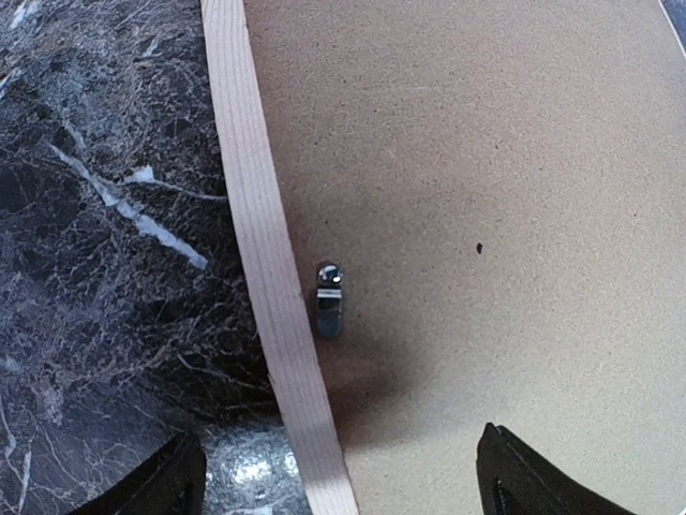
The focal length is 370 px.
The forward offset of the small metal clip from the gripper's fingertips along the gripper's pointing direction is 4.1 cm.
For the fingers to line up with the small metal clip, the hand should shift 0.4 cm left.
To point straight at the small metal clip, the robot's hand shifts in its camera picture up.
